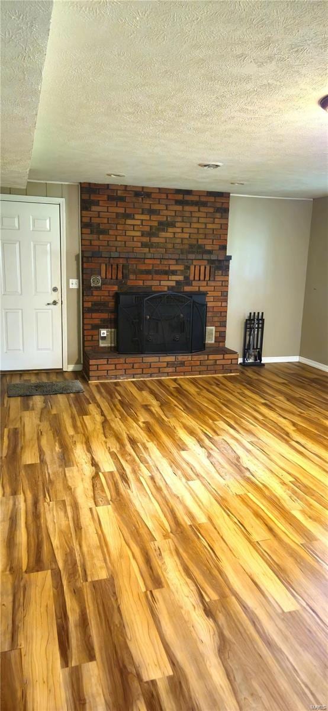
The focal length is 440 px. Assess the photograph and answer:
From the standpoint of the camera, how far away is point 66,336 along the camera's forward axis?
5.56 metres

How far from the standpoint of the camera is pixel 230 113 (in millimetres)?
2613

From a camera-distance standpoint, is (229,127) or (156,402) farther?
(156,402)

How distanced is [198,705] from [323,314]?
5454 mm

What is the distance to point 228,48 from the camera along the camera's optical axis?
1830 millimetres

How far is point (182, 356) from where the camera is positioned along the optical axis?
5.53 m

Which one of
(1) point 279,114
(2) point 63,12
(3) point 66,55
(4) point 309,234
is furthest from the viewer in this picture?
(4) point 309,234

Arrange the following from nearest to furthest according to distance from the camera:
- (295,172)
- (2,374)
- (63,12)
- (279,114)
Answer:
(63,12)
(279,114)
(295,172)
(2,374)

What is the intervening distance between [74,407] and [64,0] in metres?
3.21

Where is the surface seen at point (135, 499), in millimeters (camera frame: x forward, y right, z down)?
(2588, -166, 846)

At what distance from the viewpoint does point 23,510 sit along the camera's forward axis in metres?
2.44

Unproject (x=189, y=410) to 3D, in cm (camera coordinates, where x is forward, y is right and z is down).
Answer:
(424, 25, 53)

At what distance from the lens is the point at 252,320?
6234mm

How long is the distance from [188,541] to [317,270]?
4.96 metres

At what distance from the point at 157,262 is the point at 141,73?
3.52 meters

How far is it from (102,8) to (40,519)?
2.30 metres

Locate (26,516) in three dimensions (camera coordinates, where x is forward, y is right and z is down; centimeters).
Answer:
(238, -75, 87)

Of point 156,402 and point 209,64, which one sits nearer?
point 209,64

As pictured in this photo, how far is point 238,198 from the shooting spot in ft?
19.4

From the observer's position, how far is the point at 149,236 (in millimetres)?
5516

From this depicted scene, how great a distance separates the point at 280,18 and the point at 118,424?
116 inches

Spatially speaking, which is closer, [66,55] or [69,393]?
[66,55]

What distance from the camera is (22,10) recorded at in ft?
4.29
